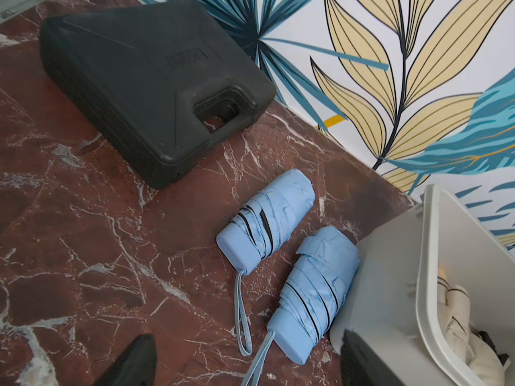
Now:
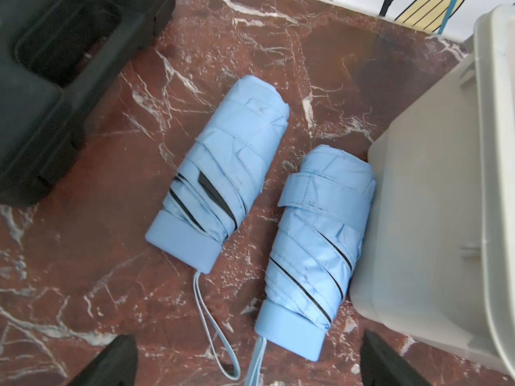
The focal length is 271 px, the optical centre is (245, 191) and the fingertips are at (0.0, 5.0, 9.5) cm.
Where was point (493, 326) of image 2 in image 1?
[419, 323]
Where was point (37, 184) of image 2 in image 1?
[173, 178]
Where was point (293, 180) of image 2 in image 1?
[309, 240]
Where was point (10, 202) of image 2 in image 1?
[149, 183]
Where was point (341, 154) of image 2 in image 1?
[341, 235]
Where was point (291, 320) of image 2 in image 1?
[295, 325]
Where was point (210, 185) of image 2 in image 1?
[266, 219]
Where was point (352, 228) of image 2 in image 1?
[342, 281]
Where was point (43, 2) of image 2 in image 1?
[211, 92]
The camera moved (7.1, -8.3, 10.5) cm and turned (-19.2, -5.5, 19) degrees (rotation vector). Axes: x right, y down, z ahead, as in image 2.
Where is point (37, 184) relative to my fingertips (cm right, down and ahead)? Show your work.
In image 1: (173, 178)
Lens distortion: small
Corrected for the turn = (173, 178) rotated by (19.2, 5.5, -19) degrees = (181, 107)
Shift in x = 181 − 37 = 144 px
Pixels from centre = 181 − 245 = -64 px
Depth = (focal length × move right − pixels from centre × move ahead) ÷ shift = (271 × 7.1 − (-64) × 10.5) ÷ 144 = (1924.1 − (-672)) ÷ 144 = 2596.1 ÷ 144 = 18.0 cm
Right of the camera = (x − centre x) × depth ÷ focal length = (37 − 245) × 18.0 ÷ 271 = -13.8 cm
Down from the camera = (y − centre y) × depth ÷ focal length = (184 − 191) × 18.0 ÷ 271 = -0.5 cm
From the fingertips = (right, down, depth) − fingertips = (-13.8, -0.5, 18.0) − (0.0, 5.0, 9.5) = (-13.8, -5.5, 8.5) cm
Is that point where the fingertips would close? no
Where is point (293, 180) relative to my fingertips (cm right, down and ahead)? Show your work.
In image 1: (309, 240)
Lens distortion: small, but non-square pixels can throw off triangulation
Depth by eye ≈ 23.8 cm
Right of the camera = (x − centre x) × depth ÷ focal length = (293 − 245) × 23.8 ÷ 271 = 4.2 cm
Down from the camera = (y − centre y) × depth ÷ focal length = (180 − 191) × 23.8 ÷ 271 = -1.0 cm
From the fingertips = (right, down, depth) − fingertips = (4.2, -1.0, 23.8) − (0.0, 5.0, 9.5) = (4.2, -6.0, 14.3) cm
Is that point where the fingertips would close? no
